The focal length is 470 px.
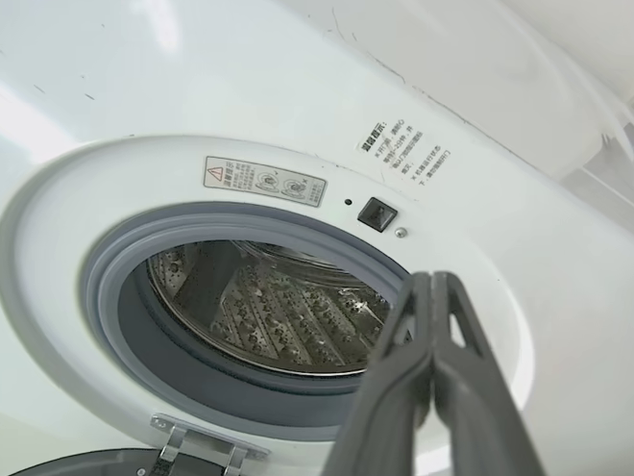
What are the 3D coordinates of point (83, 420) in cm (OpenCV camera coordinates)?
(-26.3, 21.0, 59.7)

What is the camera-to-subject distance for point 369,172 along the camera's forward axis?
296mm

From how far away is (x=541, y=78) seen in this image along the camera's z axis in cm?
45.8

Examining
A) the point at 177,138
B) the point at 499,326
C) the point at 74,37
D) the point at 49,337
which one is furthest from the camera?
the point at 49,337

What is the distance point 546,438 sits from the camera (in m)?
0.449

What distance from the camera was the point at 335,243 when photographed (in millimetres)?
364

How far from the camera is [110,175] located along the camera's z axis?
0.367 meters

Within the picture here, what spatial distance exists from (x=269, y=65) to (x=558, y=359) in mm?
316

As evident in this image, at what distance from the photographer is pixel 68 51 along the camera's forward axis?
29.5cm

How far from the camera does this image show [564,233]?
0.954ft

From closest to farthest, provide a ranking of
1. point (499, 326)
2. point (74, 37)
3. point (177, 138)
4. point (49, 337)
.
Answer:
point (74, 37) → point (177, 138) → point (499, 326) → point (49, 337)

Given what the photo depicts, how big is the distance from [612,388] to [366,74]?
353 millimetres

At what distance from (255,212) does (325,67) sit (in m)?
0.136

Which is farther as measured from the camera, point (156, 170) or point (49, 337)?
point (49, 337)

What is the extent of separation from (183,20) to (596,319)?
1.109ft

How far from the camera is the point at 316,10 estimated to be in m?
0.263

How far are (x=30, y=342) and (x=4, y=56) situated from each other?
31.3 centimetres

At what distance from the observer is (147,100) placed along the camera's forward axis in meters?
0.303

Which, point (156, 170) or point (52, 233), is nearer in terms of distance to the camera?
point (156, 170)

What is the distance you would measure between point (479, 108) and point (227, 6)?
0.153 meters

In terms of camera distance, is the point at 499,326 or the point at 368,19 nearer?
the point at 368,19

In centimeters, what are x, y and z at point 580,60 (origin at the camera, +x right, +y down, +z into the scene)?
(44.9, -31.2, 75.3)

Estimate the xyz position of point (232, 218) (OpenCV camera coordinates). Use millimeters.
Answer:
(-60, -14, 371)
